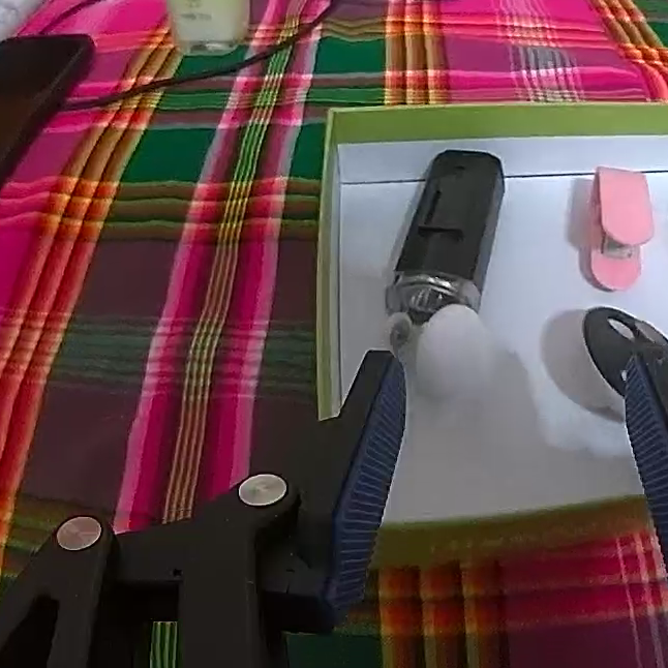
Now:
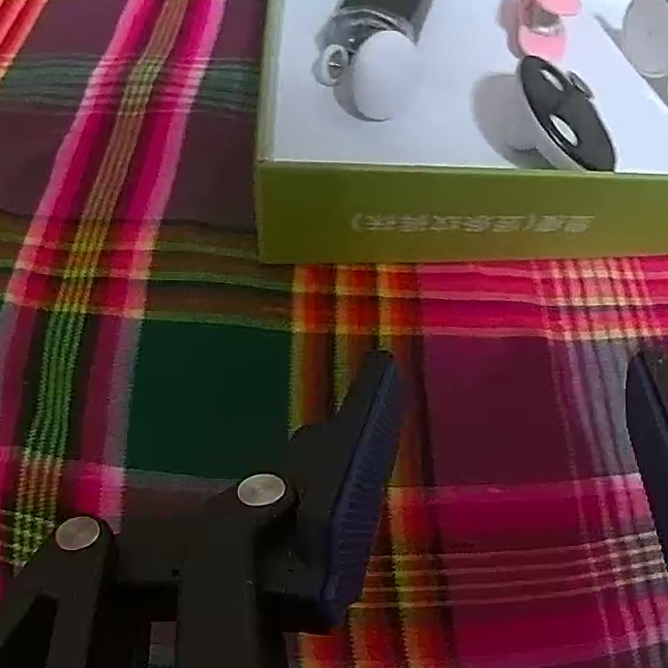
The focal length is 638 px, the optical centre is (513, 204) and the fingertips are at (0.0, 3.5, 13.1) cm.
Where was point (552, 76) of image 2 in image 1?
[625, 327]
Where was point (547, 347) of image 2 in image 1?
[631, 625]
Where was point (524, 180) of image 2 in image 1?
[599, 501]
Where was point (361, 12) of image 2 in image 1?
[418, 281]
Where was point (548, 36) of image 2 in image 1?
[621, 259]
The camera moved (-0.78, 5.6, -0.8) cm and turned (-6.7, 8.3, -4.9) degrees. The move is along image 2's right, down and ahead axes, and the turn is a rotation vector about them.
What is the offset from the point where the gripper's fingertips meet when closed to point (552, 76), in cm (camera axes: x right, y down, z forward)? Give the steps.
In image 1: (625, 327)
Lens distortion: small
Corrected for the turn = (625, 327) rotated by (6.7, -8.3, 4.9) degrees = (523, 255)
Shift in y = 255 - 76 = 179 px
Pixels from centre = 255 - 204 = 51 px
Depth = (focal length * move down - pixels from centre * move ahead) / shift = (638 * 5.6 - 51 * (-0.8)) / 179 = (3572.8 - (-40.8)) / 179 = 3613.6 / 179 = 20.2 cm
Right of the camera = (x - centre x) * depth / focal length = (552 - 513) * 20.2 / 638 = 1.2 cm
Down from the camera = (y - centre y) * depth / focal length = (76 - 204) * 20.2 / 638 = -4.1 cm
From the fingertips = (right, down, depth) - fingertips = (1.2, -4.1, 20.2) - (0.0, 3.5, 13.1) = (1.2, -7.6, 7.1) cm
Between the fingers? no
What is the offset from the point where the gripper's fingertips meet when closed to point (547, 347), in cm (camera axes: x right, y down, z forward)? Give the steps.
In image 1: (631, 625)
Lens distortion: too large to triangulate
Estimated depth: about 15.6 cm
Right of the camera = (x - centre x) * depth / focal length = (547 - 513) * 15.6 / 638 = 0.8 cm
Down from the camera = (y - centre y) * depth / focal length = (347 - 204) * 15.6 / 638 = 3.5 cm
From the fingertips = (right, down, depth) - fingertips = (0.8, 3.5, 15.6) - (0.0, 3.5, 13.1) = (0.8, 0.0, 2.5) cm
Between the fingers? no
